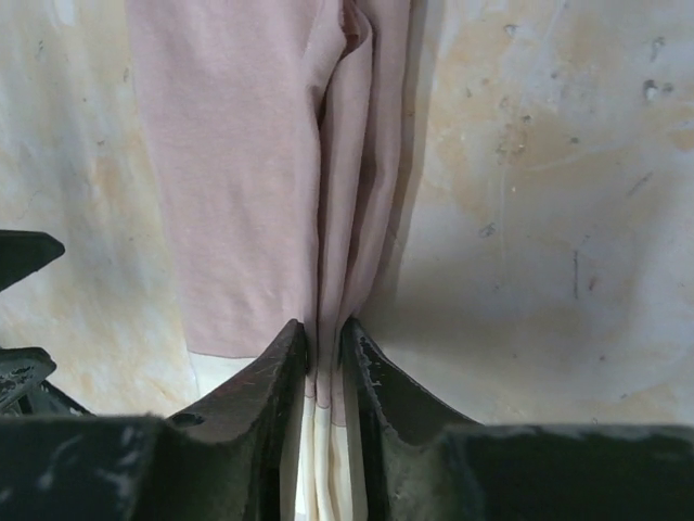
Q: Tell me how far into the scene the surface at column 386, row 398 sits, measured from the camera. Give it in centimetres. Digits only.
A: 8.5
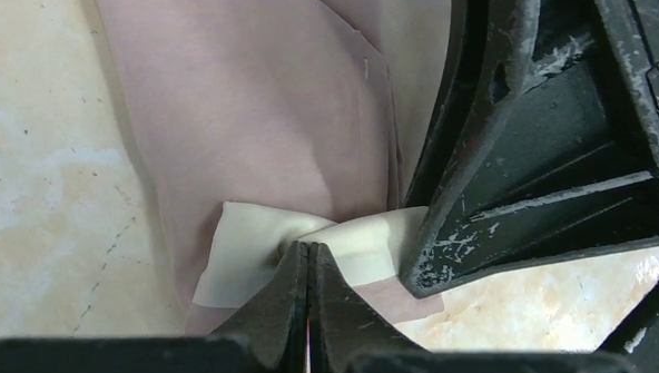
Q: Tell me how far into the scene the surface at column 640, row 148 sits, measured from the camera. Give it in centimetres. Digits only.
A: 12.0
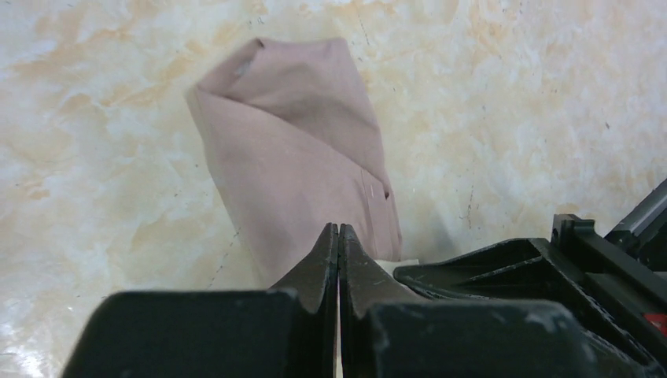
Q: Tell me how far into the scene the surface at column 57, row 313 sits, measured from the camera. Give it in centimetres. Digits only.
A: 15.1
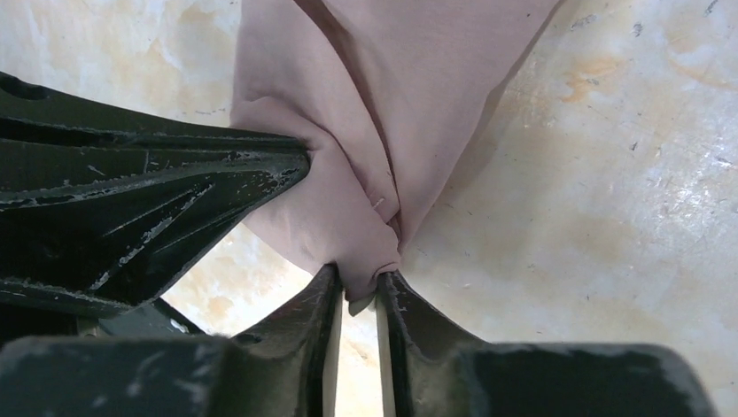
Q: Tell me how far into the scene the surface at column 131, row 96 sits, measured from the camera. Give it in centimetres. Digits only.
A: 20.2
